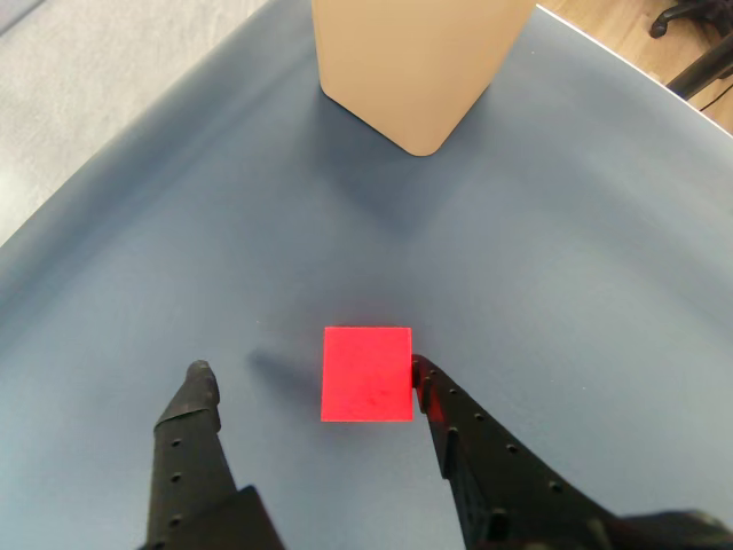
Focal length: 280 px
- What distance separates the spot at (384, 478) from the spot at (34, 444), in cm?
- About 16.5 cm apart.
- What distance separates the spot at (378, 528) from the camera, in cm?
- That's 13.2 cm.
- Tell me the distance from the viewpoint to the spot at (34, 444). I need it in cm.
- About 12.8 cm.
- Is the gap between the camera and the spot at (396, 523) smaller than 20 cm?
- Yes
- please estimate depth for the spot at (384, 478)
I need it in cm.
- Approximately 13.4 cm.
